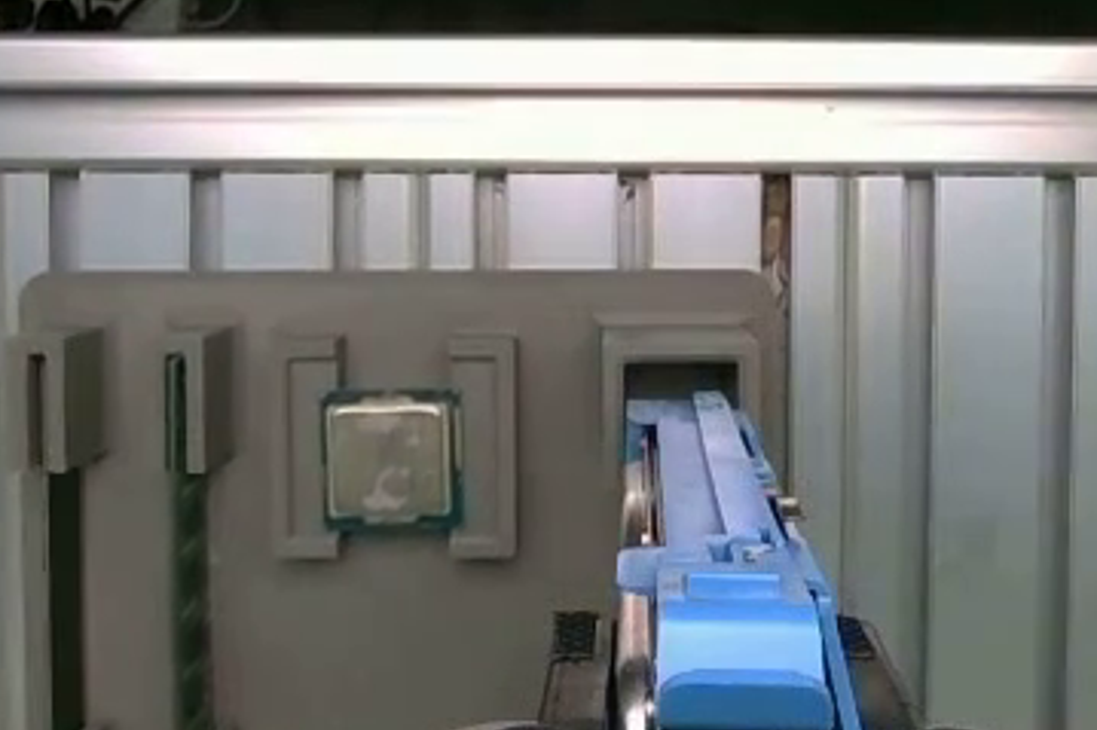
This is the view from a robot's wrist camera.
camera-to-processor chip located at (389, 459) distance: 31.7 centimeters.
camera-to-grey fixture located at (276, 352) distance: 32.3 centimeters.
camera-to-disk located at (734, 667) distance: 12.2 centimeters.
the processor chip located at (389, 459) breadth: 3.5 centimeters.
